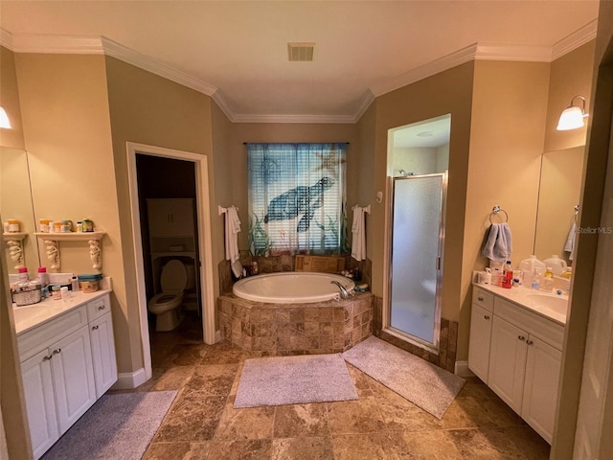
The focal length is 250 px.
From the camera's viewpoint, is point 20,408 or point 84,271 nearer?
point 20,408

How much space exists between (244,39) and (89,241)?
6.50ft

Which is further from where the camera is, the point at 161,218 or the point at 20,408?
the point at 161,218

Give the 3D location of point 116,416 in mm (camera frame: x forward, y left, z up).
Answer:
(1874, 1431, -1402)

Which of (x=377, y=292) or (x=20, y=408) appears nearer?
(x=20, y=408)

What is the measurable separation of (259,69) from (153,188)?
8.13 ft

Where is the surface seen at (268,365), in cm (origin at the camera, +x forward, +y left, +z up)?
(246, 37, -134)

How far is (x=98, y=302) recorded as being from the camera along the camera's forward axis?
1933 millimetres

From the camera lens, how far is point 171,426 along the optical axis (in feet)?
5.88

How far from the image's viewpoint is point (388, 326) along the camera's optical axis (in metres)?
2.87

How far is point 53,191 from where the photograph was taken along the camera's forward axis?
76.7 inches

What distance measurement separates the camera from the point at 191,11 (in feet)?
5.20

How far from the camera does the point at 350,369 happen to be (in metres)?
2.39

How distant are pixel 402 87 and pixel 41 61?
302 centimetres

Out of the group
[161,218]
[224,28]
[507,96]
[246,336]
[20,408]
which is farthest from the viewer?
[161,218]

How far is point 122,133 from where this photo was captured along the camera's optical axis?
78.8 inches

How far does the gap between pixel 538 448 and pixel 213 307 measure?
2.89 meters

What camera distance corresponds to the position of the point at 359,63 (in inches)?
87.1

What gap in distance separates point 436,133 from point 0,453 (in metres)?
4.19

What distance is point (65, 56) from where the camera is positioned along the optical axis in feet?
6.15

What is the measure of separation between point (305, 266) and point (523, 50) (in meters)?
3.13

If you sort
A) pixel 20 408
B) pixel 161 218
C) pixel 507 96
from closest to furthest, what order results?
pixel 20 408
pixel 507 96
pixel 161 218

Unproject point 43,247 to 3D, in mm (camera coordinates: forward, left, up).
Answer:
(1977, 2088, -141)
